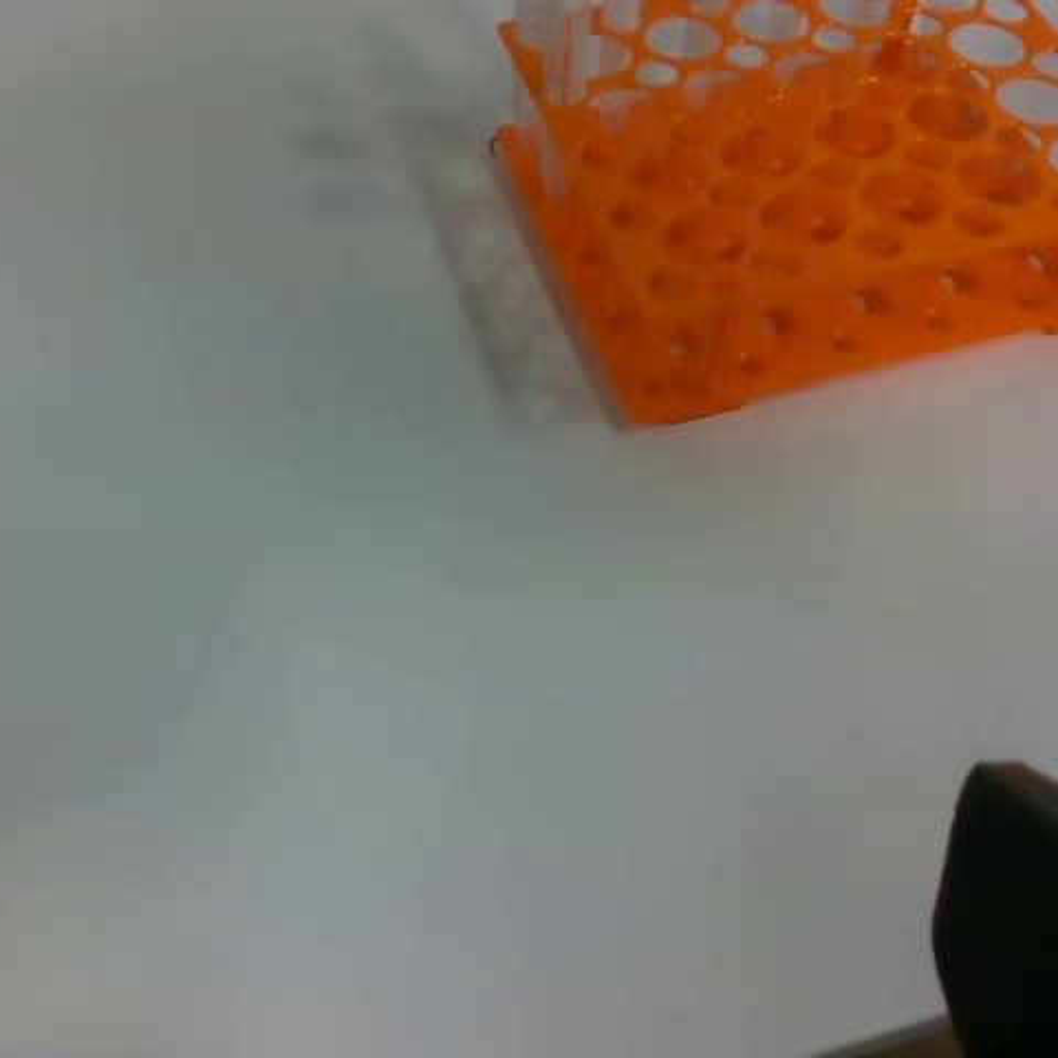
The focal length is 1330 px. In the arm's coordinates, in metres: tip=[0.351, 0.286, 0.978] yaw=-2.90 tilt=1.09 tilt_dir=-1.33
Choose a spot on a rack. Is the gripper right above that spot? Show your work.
Rack: pixel (807, 199)
Where the gripper would land: below the image
Gap right in the image ~ 0.128 m
Gap up in the image ~ 0.295 m
Image right, in the arm's axes = (cos(yaw), sin(yaw)) = (cos(-2.90), sin(-2.90)) = (-0.971, -0.239)
Image up, in the arm's axes = (-sin(yaw), cos(yaw)) = (0.239, -0.971)
Move = gap right * image right + gap up * image up = 0.128 * (-0.971, -0.239) + 0.295 * (0.239, -0.971) = (-0.054, -0.317) m
Goal = tip + move = (0.351, 0.286) + (-0.054, -0.317) = (0.297, -0.031) m
Length of the move = sqrt((-0.054)**2 + (-0.317)**2) = 0.322 m
Lined up (within 0.02 m)? 0.322 >= 0.02, so no
